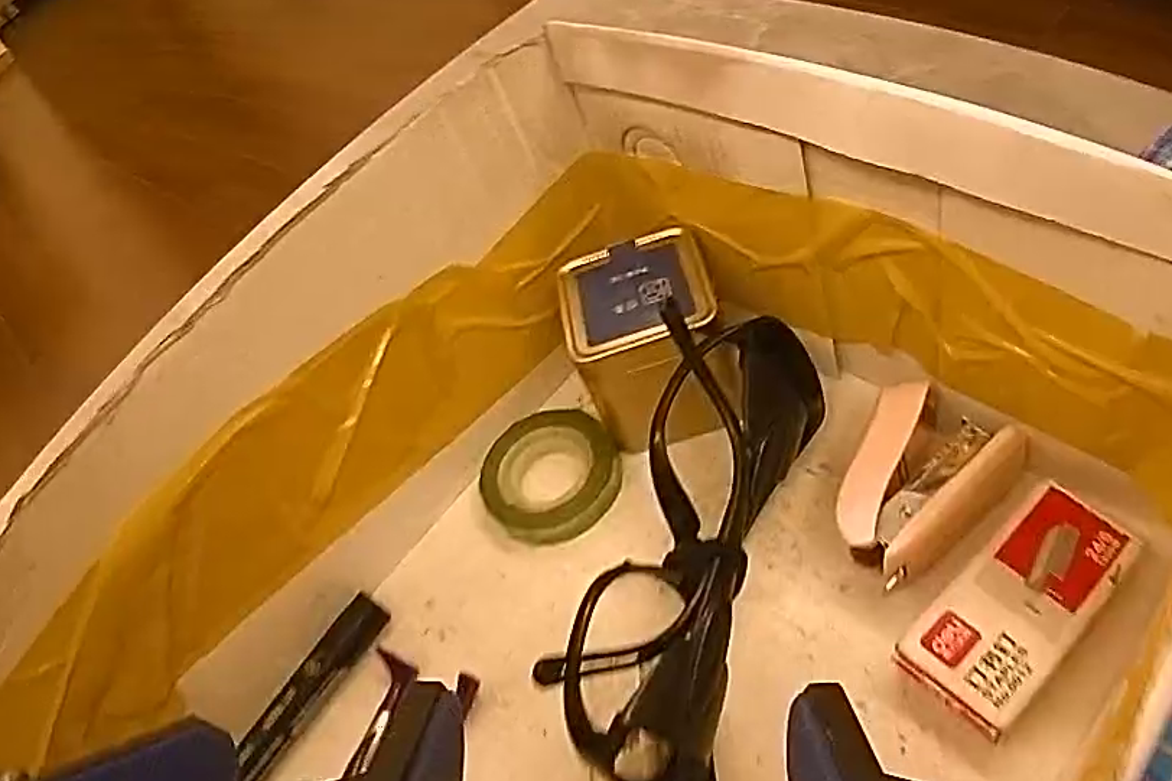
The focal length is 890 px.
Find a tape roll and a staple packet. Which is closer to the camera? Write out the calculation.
Tape roll: pixel (552, 480), depth ≈ 29.6 cm
Staple packet: pixel (1021, 609), depth ≈ 21.4 cm
Depths: 21.4 < 29.6
Closer to the camera: staple packet
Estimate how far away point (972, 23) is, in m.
1.152
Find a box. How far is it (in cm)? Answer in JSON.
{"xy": [927, 133], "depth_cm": 18.1}
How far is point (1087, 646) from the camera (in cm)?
21.3
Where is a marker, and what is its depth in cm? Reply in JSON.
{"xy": [321, 667], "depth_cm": 27.2}
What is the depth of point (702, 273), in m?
0.264
